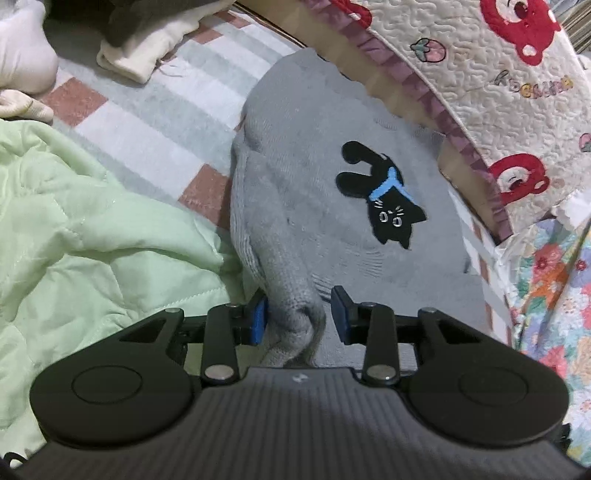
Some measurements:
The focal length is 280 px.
Where along the depth axis is the bear-print quilted cover seen at (499, 74), counting from the camera? Round it. Tell me briefly.
Roughly 43 centimetres from the viewpoint.
Distance of pixel (419, 87) from the lens? Round it. Tell me briefly.
It's 53 centimetres away.
Where in the image do you see a grey knit sweater, and how far from the camera (in cm)?
(314, 192), 32 centimetres
Give an estimate of the distance between pixel (336, 451) and the light green quilt seen at (74, 229). Round it. Tell me briefly.
Around 17 centimetres, point to point.
From this vantage point, how far off is pixel (271, 25)? Round it. Tell me briefly.
Roughly 50 centimetres from the viewpoint.
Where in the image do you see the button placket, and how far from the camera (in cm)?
This photo doesn't show any button placket.
